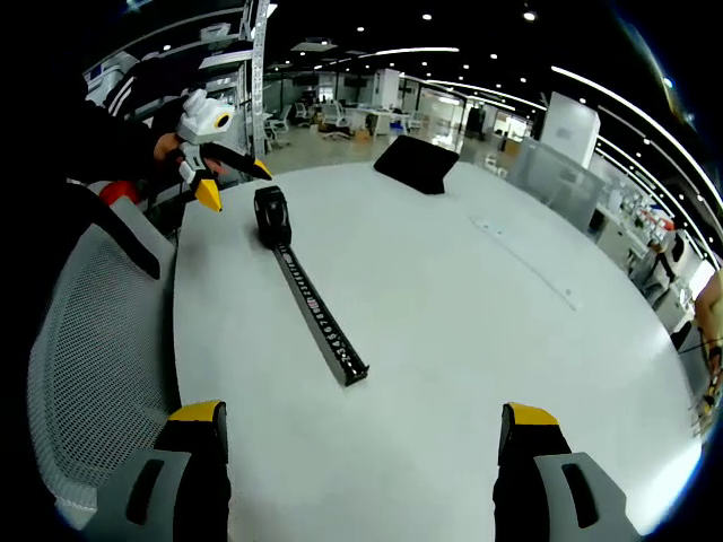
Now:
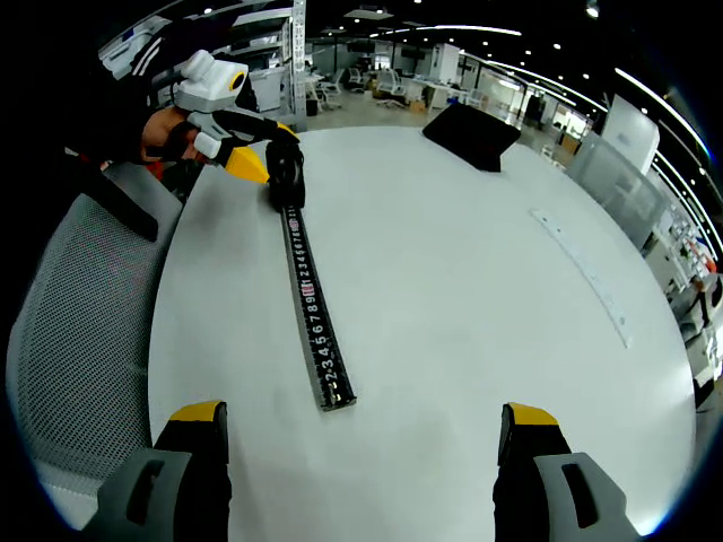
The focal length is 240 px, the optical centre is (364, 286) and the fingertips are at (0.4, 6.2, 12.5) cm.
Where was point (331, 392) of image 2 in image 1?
[348, 369]
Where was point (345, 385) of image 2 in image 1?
[358, 362]
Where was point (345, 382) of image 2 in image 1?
[357, 360]
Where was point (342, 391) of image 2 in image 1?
[356, 367]
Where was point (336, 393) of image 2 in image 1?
[352, 369]
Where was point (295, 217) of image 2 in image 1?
[286, 252]
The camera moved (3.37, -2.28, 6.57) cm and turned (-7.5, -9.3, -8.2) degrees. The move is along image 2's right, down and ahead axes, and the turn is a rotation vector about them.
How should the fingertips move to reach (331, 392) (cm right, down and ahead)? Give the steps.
In image 1: (348, 369)
Lens distortion: too large to triangulate
Depth by eye ≈ 15.2 cm
Right of the camera ≈ -2.3 cm
Down from the camera ≈ 7.2 cm
Offset = (right, down, depth) − fingertips = (-2.3, 7.2, 15.2) − (0.4, 6.2, 12.5) = (-2.7, 1.0, 2.7) cm
Would the fingertips close on that exact spot? no
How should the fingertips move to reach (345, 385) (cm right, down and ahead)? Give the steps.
In image 1: (358, 362)
Lens distortion: small
With the camera's turn undone = (358, 362) rotated by (7.5, 9.3, 8.2) degrees = (388, 330)
Parallax in y = 330 − 385 = -55 px
Pixels from centre = 330 − 286 = 44 px
Depth = (focal length × move down − pixels from centre × move ahead) ÷ parallax = (240 × (-2.28) − 44 × 6.57) ÷ (-55) = (-547.2 − 289.08) ÷ (-55) = -836.28 ÷ (-55) = 15.2 cm
Right of the camera ≈ -1.3 cm
Down from the camera ≈ 6.7 cm
Offset = (right, down, depth) − fingertips = (-1.3, 6.7, 15.2) − (0.4, 6.2, 12.5) = (-1.7, 0.5, 2.7) cm
Would the fingertips close on that exact spot? no
